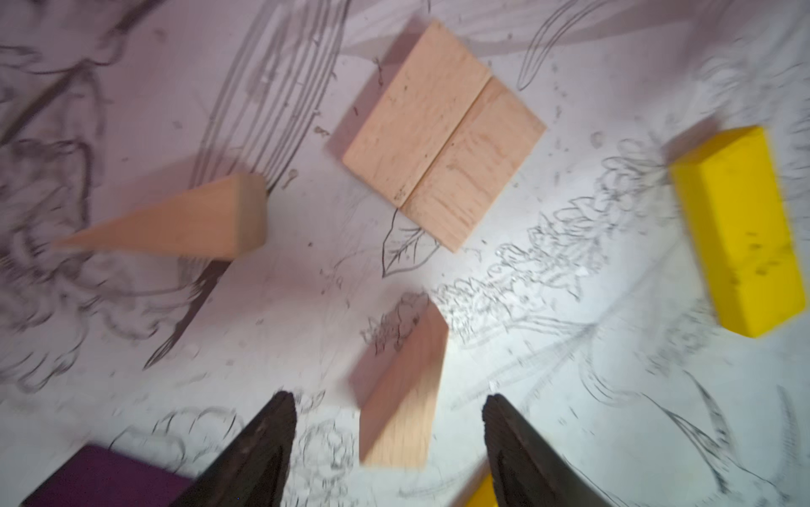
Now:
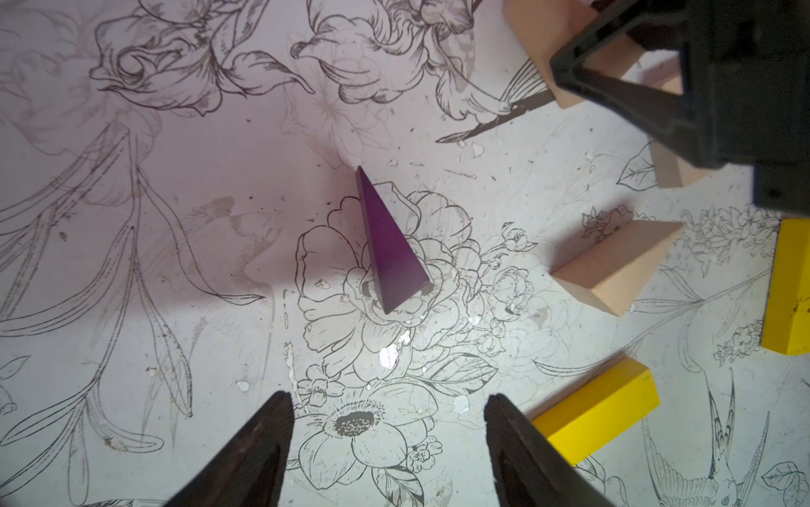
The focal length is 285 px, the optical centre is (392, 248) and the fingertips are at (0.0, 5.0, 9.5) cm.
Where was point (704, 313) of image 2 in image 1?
[605, 336]
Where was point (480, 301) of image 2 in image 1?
[297, 475]
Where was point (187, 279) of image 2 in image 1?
out of view
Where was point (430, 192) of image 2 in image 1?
[173, 414]
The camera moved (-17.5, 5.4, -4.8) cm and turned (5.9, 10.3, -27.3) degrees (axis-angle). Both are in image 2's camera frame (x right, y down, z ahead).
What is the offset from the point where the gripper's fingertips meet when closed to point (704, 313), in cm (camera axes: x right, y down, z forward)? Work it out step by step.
In image 1: (605, 336)
Lens distortion: small
With the camera's turn undone = (605, 336) rotated by (-5.9, -10.3, 27.3) degrees = (479, 432)
Disparity in x = 479 - 704 = -225 px
Pixels from centre = 479 - 392 = 87 px
Depth = (focal length * move right - pixels from centre * move ahead) / disparity = (285 * (-17.5) - 87 * (-4.8)) / (-225) = (-4987.5 - (-417.6)) / (-225) = -4569.9 / (-225) = 20.3 cm
Right of the camera ≈ 22.4 cm
Down from the camera ≈ 4.3 cm
From the fingertips = (right, down, depth) - fingertips = (22.4, 4.3, 20.3) - (0.0, 5.0, 9.5) = (22.4, -0.7, 10.8) cm
Between the fingers? no
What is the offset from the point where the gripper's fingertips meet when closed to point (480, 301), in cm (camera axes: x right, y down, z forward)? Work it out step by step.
In image 1: (297, 475)
Lens distortion: small
With the camera's turn undone = (297, 475) rotated by (-5.9, -10.3, 27.3) degrees = (99, 459)
Disparity in x = 99 - 480 = -381 px
Pixels from centre = 99 - 392 = -293 px
Depth = (focal length * move right - pixels from centre * move ahead) / disparity = (285 * (-17.5) - (-293) * (-4.8)) / (-381) = (-4987.5 - 1406.4) / (-381) = -6393.9 / (-381) = 16.8 cm
Right of the camera ≈ 5.2 cm
Down from the camera ≈ 2.9 cm
From the fingertips = (right, down, depth) - fingertips = (5.2, 2.9, 16.8) - (0.0, 5.0, 9.5) = (5.2, -2.1, 7.3) cm
Between the fingers? no
